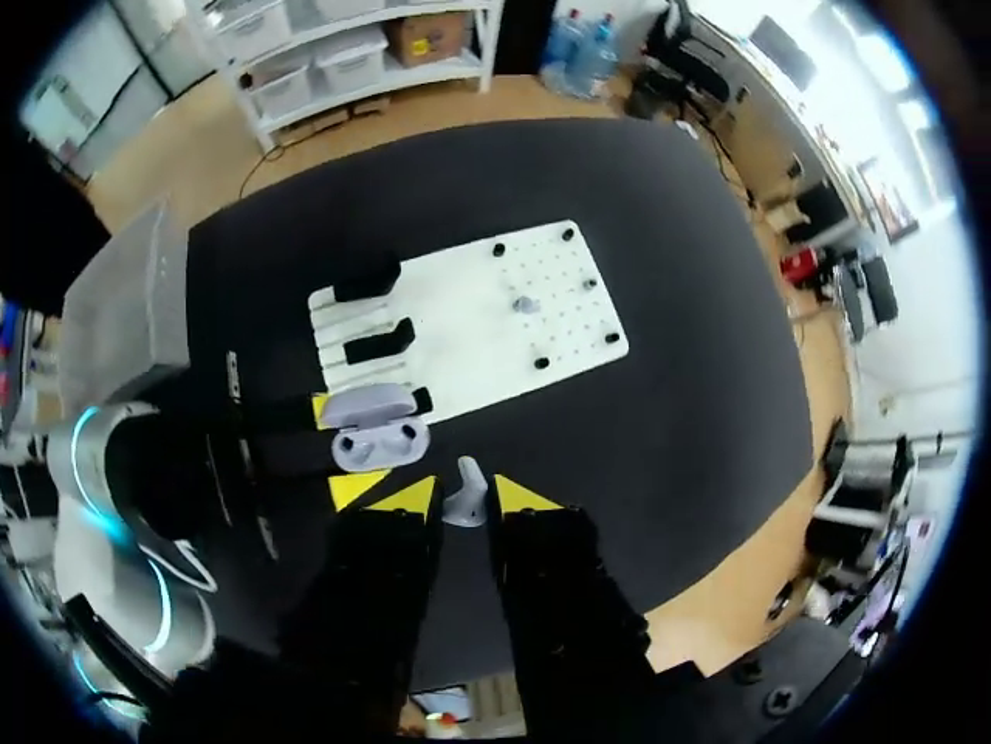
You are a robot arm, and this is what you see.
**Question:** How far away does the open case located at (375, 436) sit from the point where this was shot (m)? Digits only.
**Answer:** 0.155

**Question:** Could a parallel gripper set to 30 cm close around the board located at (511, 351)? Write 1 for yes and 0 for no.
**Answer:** 1

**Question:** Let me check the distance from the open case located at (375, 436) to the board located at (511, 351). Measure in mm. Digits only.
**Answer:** 177

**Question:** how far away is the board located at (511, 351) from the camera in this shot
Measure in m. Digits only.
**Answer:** 0.305

